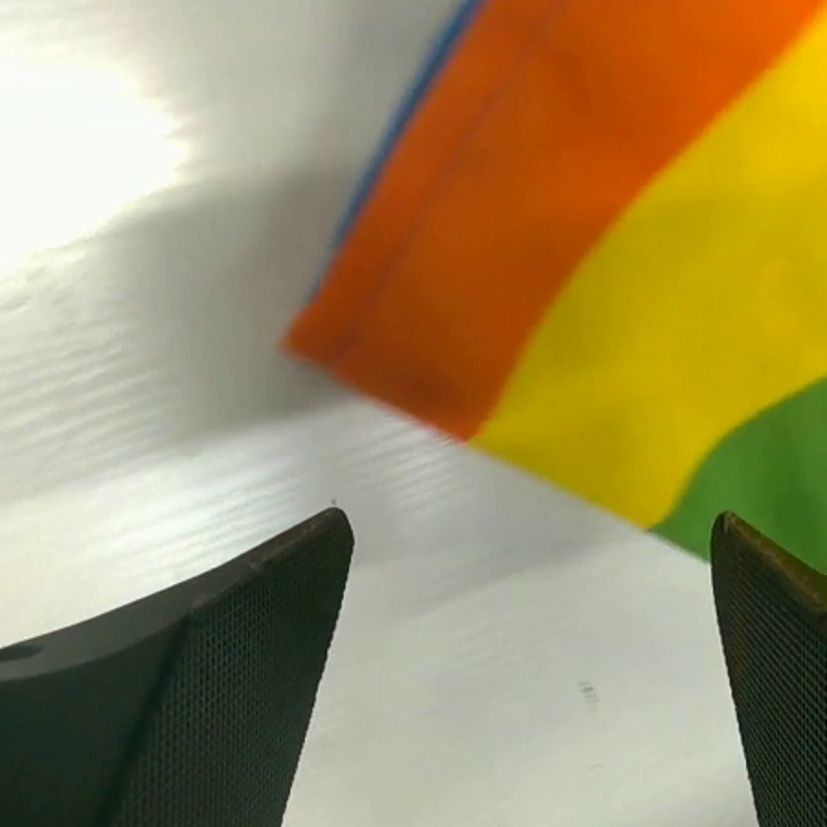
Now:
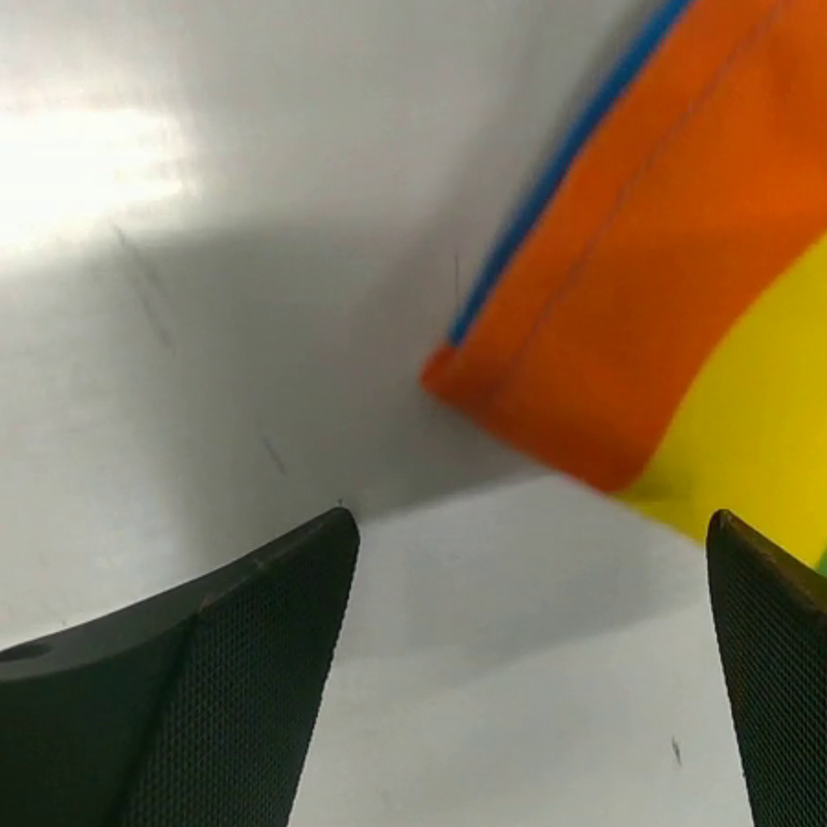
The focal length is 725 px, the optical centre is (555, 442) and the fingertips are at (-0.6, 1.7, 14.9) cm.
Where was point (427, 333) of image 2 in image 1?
[286, 299]
